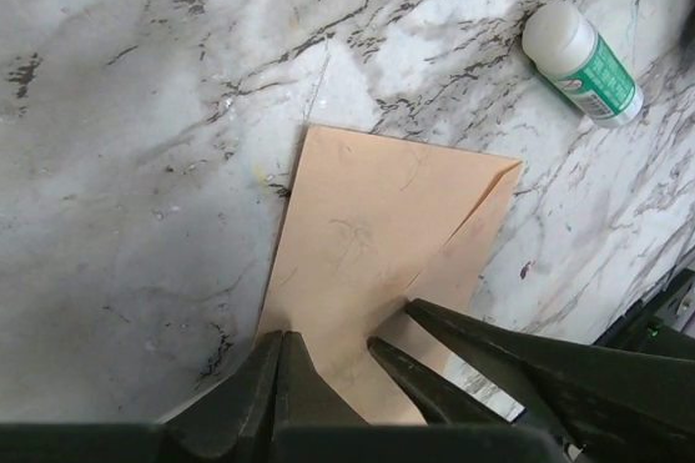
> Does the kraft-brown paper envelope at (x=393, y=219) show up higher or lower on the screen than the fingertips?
higher
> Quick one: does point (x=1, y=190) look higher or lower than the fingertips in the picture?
higher
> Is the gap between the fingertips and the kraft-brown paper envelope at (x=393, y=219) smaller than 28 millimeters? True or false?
false
